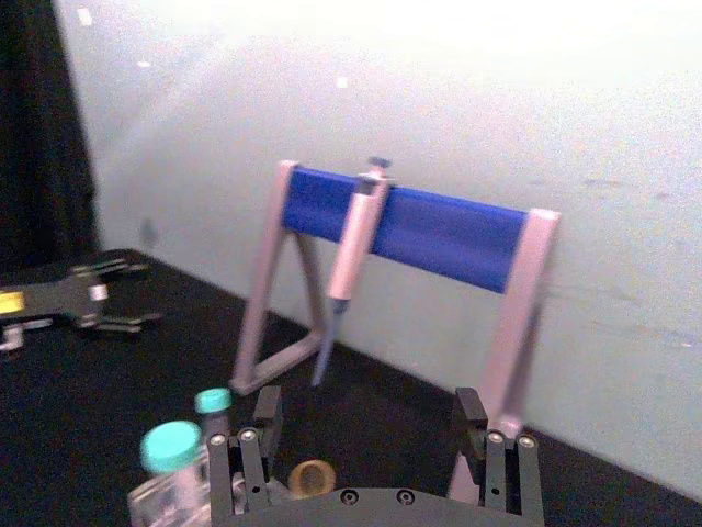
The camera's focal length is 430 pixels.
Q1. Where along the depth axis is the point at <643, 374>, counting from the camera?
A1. About 42.0 centimeters from the camera.

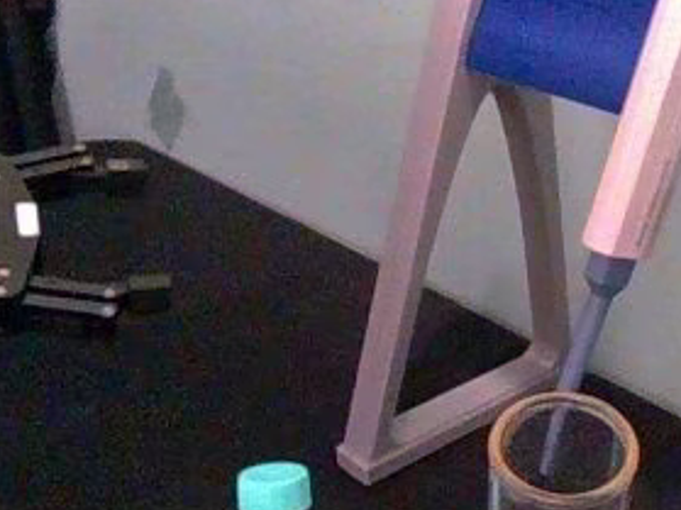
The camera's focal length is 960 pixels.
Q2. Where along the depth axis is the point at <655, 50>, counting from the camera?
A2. About 31.4 centimeters from the camera.

